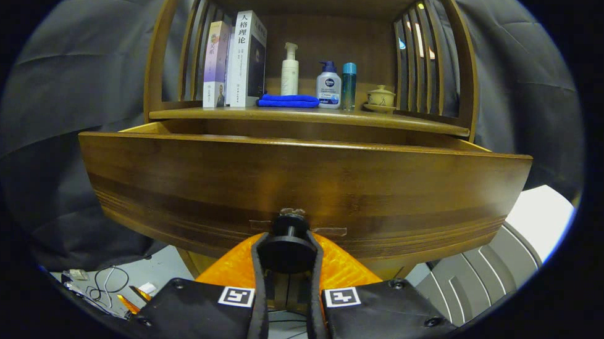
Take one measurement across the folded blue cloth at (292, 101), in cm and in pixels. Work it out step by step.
Actual span: about 13.4 cm
Edges: (257, 101), (320, 102)
Apparent span = sqrt((320 - 257)^2 + (102 - 101)^2) = 63 px
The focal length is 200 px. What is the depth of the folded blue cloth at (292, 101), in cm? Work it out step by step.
Depth = focal length * actual span / apparent span = 200 * 13.4 / 63 = 42.5 cm
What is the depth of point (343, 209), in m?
0.146
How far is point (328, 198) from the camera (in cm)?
14.3
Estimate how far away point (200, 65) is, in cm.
40.1
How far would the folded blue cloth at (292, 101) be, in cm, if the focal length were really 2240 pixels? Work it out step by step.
Depth = focal length * actual span / apparent span = 2240 * 13.4 / 63 = 476.4 cm
